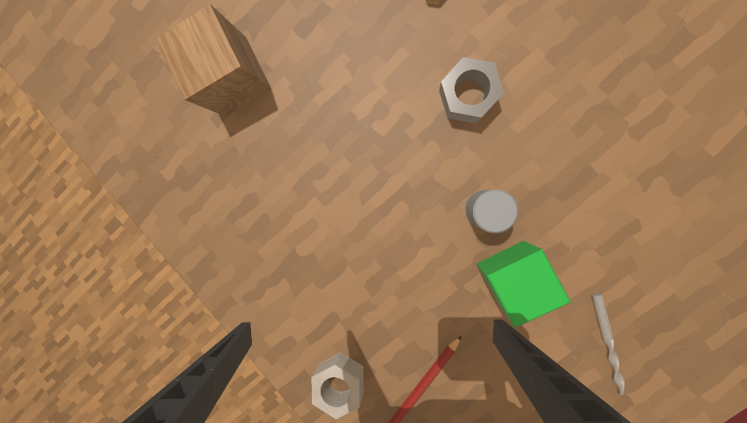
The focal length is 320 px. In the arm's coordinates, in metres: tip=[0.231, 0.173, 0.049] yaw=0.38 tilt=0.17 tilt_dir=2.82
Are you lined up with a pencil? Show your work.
Pencil: at (425, 382)
Spot straight below the gripper: (391, 267)
Gap right in the image ≈ 0.027 m
Gap up in the image ≈ -0.091 m
Image right, in the arm's axes = (cos(yaw), sin(yaw)) = (cos(0.38), sin(0.38)) = (0.929, 0.371)
Image up, in the arm's axes = (-sin(yaw), cos(yaw)) = (-0.371, 0.929)
Move = gap right × image right + gap up × image up = 0.027 × (0.929, 0.371) + (-0.091) × (-0.371, 0.929) = (0.059, -0.075) m
Goal = tip + move = (0.231, 0.173) + (0.059, -0.075) = (0.290, 0.098) m
Length of the move = √(0.059² + (-0.075)²) = 0.095 m
Lined up (within 0.02 m)? 0.095 ≥ 0.02, so no
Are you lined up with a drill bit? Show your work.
Drill bit: at (609, 339)
Spot straight below the gripper: (391, 267)
Gap right in the image ≈ 0.162 m
Gap up in the image ≈ -0.048 m
Image right, in the arm's axes = (cos(yaw), sin(yaw)) = (cos(0.38), sin(0.38)) = (0.929, 0.371)
Image up, in the arm's axes = (-sin(yaw), cos(yaw)) = (-0.371, 0.929)
Move = gap right × image right + gap up × image up = 0.162 × (0.929, 0.371) + (-0.048) × (-0.371, 0.929) = (0.168, 0.016) m
Goal = tip + move = (0.231, 0.173) + (0.168, 0.016) = (0.399, 0.189) m
Length of the move = √(0.168² + 0.016²) = 0.169 m
Lined up (within 0.02 m)? 0.169 ≥ 0.02, so no
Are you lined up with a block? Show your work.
Block: at (523, 283)
Spot straight below the gripper: (391, 267)
Gap right in the image ≈ 0.090 m
Gap up in the image ≈ 0.001 m
Image right, in the arm's axes = (cos(yaw), sin(yaw)) = (cos(0.38), sin(0.38)) = (0.929, 0.371)
Image up, in the arm's axes = (-sin(yaw), cos(yaw)) = (-0.371, 0.929)
Move = gap right × image right + gap up × image up = 0.090 × (0.929, 0.371) + 0.001 × (-0.371, 0.929) = (0.083, 0.034) m
Goal = tip + move = (0.231, 0.173) + (0.083, 0.034) = (0.314, 0.207) m
Length of the move = √(0.083² + 0.034²) = 0.090 m
Lined up (within 0.02 m)? 0.090 ≥ 0.02, so no
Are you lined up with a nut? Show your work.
Nut: at (334, 397)
Spot straight below the gripper: (391, 267)
Gap right in the image ≈ -0.047 m
Gap up in the image ≈ -0.107 m
Image right, in the arm's axes = (cos(yaw), sin(yaw)) = (cos(0.38), sin(0.38)) = (0.929, 0.371)
Image up, in the arm's axes = (-sin(yaw), cos(yaw)) = (-0.371, 0.929)
Move = gap right × image right + gap up × image up = -0.047 × (0.929, 0.371) + (-0.107) × (-0.371, 0.929) = (-0.004, -0.117) m
Goal = tip + move = (0.231, 0.173) + (-0.004, -0.117) = (0.227, 0.056) m
Length of the move = √((-0.004)² + (-0.117)²) = 0.117 m
Lined up (within 0.02 m)? 0.117 ≥ 0.02, so no
